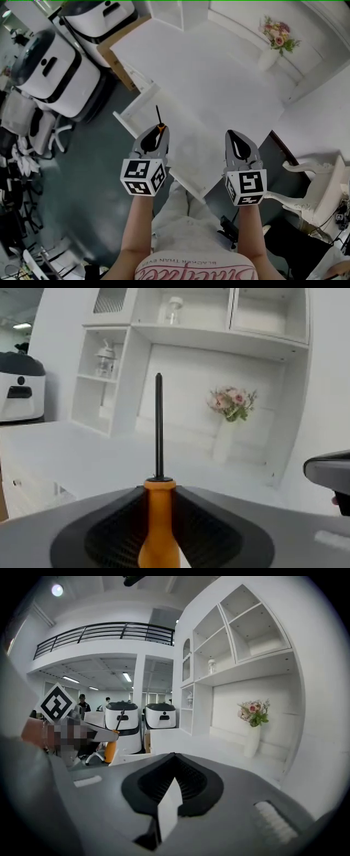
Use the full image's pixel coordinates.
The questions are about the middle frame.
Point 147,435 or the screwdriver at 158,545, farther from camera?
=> Point 147,435.
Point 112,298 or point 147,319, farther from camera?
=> Point 147,319.
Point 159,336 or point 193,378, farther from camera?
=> Point 193,378.
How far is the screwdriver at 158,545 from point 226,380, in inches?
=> 30.5in.
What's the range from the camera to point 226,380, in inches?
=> 30.2in.
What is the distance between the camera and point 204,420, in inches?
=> 32.4in.
